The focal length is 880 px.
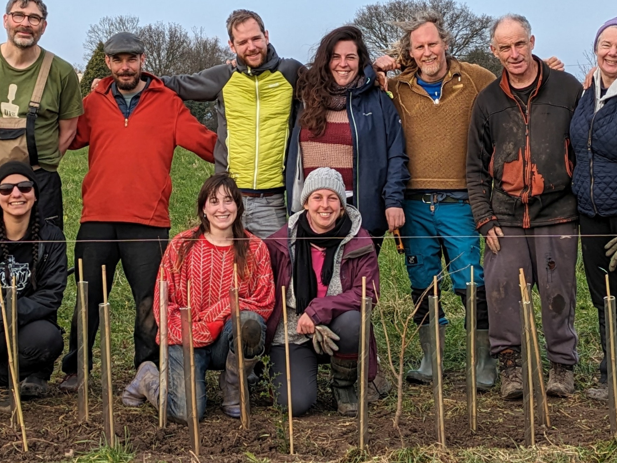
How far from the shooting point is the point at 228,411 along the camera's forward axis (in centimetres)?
449

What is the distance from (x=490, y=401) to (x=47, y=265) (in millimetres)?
2481

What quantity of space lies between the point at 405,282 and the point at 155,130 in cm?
296

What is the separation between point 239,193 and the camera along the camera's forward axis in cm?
461

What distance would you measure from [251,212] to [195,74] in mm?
981

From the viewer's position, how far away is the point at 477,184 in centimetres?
477

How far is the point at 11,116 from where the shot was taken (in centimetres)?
491

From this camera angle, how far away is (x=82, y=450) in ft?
12.9

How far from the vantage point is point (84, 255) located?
16.7 feet

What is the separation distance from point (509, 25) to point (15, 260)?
287 cm

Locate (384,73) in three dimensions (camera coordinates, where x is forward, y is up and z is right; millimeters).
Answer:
(5113, 920, 442)

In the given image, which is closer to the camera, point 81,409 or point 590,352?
point 81,409

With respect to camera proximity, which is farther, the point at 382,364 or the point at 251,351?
the point at 382,364

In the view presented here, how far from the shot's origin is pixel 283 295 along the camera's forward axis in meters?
4.16

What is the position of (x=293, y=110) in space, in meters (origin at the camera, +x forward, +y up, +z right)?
(5.09, 0.70, -0.08)

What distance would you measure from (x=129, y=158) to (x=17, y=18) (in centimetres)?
95

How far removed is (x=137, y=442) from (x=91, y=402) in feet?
2.66

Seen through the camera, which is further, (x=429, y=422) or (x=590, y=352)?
(x=590, y=352)

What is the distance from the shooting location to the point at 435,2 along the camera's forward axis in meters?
34.4

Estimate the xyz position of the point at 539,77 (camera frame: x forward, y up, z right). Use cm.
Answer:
(465, 82, 123)

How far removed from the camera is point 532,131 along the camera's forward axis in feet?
15.2
